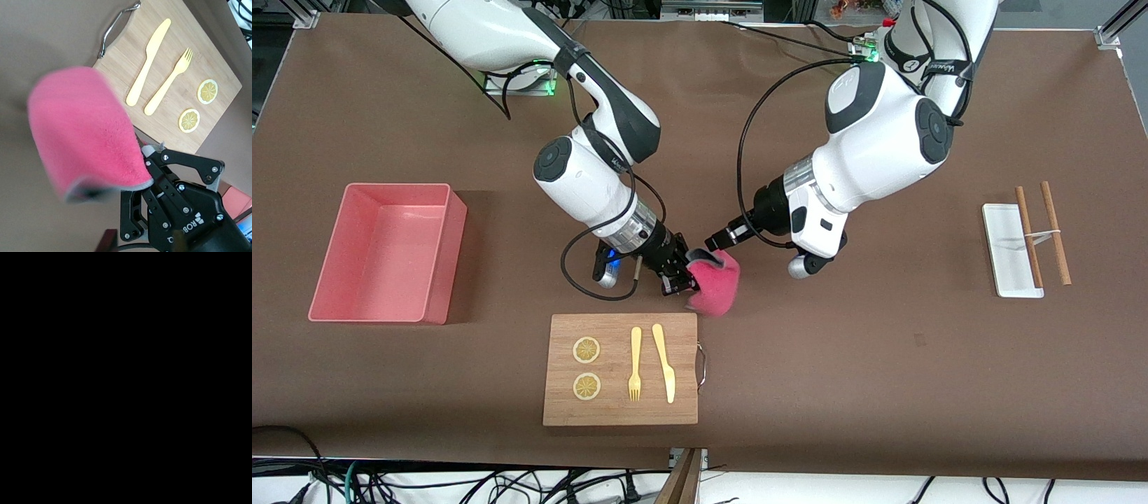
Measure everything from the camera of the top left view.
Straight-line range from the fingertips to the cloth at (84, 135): 120 mm.
